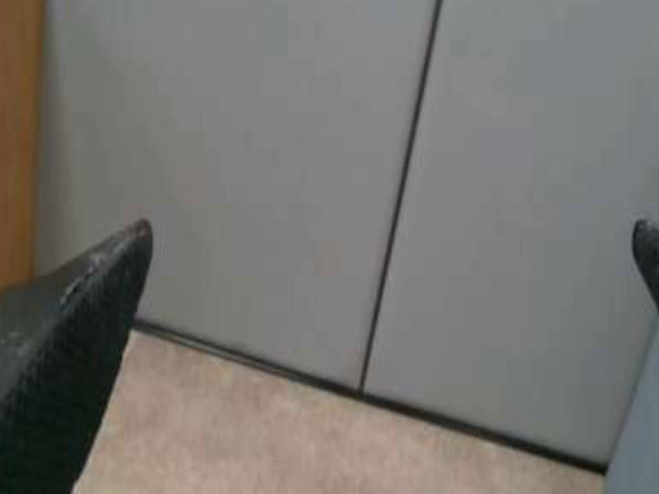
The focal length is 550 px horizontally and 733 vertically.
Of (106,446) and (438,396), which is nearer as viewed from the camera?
(106,446)

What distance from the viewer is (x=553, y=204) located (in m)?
0.78

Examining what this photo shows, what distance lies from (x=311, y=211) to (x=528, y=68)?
0.35 m

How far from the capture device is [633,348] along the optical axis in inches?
31.99

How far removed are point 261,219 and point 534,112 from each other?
416 millimetres

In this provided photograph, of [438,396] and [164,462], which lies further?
[438,396]

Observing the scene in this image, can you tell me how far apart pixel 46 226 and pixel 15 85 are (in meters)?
0.21

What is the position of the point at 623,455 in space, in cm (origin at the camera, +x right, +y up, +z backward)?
(40.6, -21.7, -76.0)

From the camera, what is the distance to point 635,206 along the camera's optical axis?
76.0 centimetres

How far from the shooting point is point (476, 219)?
804mm

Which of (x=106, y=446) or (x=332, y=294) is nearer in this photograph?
(x=106, y=446)

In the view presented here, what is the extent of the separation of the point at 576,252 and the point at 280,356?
1.575 feet

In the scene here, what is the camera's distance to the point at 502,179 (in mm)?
780

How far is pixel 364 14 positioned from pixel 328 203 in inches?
8.50

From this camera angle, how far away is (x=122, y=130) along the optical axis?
841mm

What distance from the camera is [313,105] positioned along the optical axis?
31.06 inches

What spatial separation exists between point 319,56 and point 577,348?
0.51 meters

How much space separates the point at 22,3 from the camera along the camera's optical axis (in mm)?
732

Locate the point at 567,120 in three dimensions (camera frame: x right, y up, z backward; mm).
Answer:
(324, 129, -738)

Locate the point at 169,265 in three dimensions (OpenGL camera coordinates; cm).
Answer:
(-25.9, -2.1, -90.3)

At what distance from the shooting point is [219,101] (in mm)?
807
